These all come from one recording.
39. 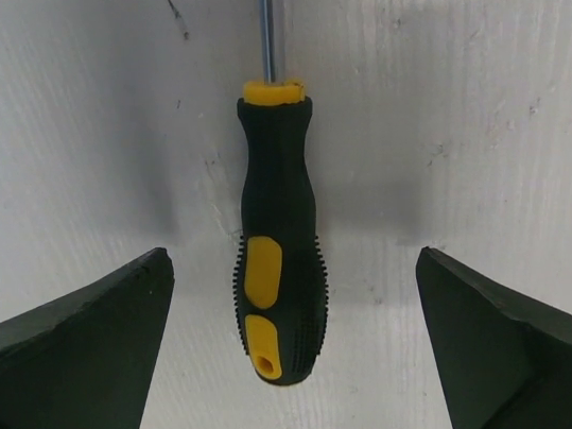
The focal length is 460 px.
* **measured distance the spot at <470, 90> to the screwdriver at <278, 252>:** 7.3 cm
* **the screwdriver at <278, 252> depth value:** 13.3 cm
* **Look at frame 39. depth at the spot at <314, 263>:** 14.0 cm
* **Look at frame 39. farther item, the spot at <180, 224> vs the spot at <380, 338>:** The spot at <380, 338>
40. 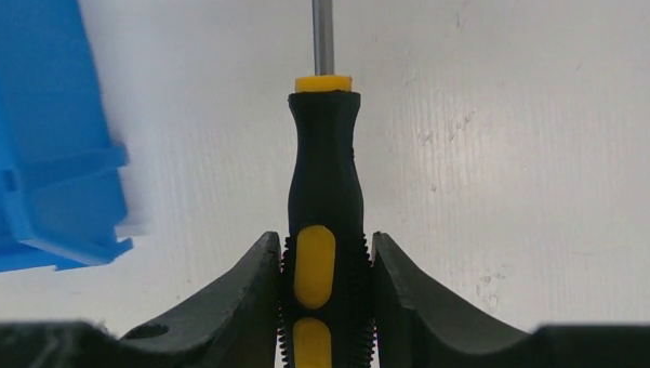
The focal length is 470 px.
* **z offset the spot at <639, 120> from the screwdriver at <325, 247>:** 18.0 cm
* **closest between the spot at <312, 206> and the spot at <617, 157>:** The spot at <312, 206>
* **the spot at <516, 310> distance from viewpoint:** 34.2 cm
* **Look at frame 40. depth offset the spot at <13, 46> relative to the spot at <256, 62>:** -7.0 cm
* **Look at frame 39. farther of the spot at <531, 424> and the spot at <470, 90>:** The spot at <470, 90>
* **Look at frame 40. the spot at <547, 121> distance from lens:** 31.5 cm
